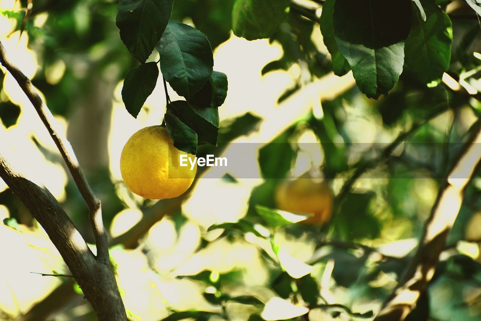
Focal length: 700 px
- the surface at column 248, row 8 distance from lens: 32.2 inches
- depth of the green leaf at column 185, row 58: 25.8 inches
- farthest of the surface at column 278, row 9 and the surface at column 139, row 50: the surface at column 278, row 9
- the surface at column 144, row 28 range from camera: 25.3 inches
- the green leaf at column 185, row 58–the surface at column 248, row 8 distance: 7.5 inches
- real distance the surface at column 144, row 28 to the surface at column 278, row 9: 8.6 inches
